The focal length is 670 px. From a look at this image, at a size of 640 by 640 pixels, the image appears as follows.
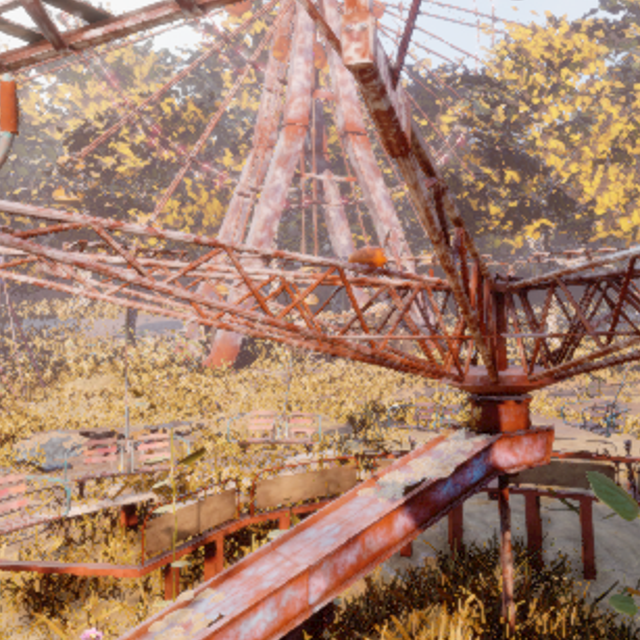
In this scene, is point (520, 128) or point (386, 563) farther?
point (520, 128)

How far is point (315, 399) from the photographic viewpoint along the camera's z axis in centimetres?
2469

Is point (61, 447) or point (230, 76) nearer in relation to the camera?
point (61, 447)

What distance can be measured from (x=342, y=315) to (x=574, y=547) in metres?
35.2

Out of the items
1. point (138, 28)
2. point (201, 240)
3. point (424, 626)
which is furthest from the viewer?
point (424, 626)

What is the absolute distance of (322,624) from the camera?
5.00 m

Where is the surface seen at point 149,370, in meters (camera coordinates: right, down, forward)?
(-8.08, 2.15, 33.65)

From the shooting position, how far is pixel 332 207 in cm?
4965

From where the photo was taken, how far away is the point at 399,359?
5204 mm

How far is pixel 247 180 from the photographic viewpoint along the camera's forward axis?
45032mm

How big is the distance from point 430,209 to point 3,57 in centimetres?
156

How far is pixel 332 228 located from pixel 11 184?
47.7m

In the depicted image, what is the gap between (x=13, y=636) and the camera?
7.42 meters

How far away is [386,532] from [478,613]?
2.19 m

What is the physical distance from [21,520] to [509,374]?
4.64 m

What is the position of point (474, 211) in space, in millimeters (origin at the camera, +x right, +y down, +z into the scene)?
(8723, -6219, 36287)

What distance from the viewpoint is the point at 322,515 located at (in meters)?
5.51

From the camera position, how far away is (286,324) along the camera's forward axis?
4.47m

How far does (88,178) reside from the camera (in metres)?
51.8

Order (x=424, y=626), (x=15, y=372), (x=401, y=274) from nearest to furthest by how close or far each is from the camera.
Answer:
(x=401, y=274) < (x=424, y=626) < (x=15, y=372)

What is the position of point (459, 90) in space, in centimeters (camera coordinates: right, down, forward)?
(1595, -2626, 7202)

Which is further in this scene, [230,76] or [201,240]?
[230,76]

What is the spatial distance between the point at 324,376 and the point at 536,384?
25.2 meters
